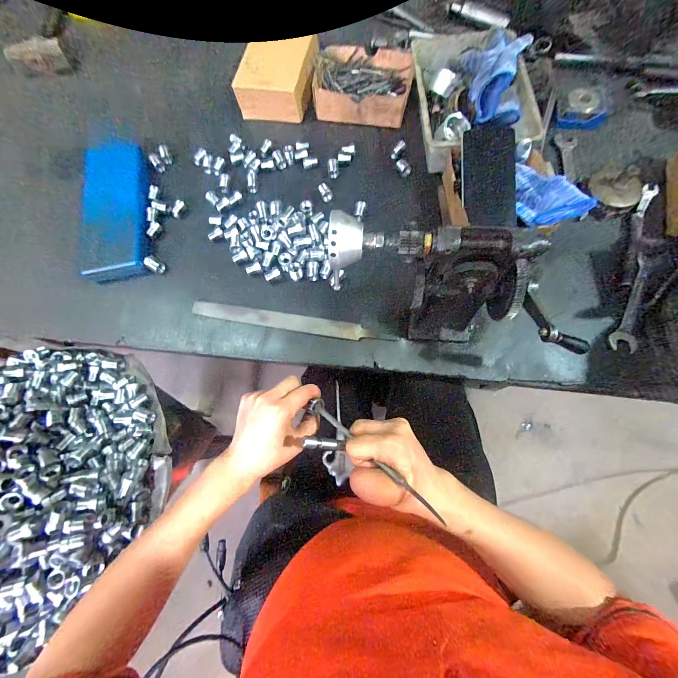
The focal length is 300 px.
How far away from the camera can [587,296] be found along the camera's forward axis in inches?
17.08

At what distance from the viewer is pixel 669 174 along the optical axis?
46.1cm

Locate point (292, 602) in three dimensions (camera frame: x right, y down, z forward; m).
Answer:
(-0.049, 0.278, 0.314)

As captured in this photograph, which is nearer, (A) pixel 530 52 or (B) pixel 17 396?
(B) pixel 17 396

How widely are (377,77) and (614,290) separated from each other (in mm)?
537

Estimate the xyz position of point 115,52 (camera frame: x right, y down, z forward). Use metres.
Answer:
(-0.480, -0.615, 0.639)

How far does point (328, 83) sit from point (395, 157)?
0.194 meters

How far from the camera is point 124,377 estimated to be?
46.7 centimetres

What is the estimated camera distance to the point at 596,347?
408mm

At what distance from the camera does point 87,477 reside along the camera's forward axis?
378mm

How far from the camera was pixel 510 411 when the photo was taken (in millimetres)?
972

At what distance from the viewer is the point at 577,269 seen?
440 mm

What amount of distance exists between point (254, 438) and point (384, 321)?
0.230 m

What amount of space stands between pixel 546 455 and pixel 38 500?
1.167m

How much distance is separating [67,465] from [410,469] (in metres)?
0.435

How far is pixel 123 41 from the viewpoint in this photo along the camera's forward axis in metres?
0.646

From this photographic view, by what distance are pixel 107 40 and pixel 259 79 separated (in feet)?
1.413

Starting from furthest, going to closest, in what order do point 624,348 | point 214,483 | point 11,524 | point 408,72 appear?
point 408,72 > point 624,348 > point 11,524 > point 214,483

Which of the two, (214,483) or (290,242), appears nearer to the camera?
(214,483)

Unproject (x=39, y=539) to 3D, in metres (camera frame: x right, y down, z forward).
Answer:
(-0.339, 0.227, 0.337)

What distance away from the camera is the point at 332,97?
518 mm

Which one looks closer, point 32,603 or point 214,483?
point 214,483

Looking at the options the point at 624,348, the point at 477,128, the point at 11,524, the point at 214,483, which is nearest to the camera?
the point at 214,483
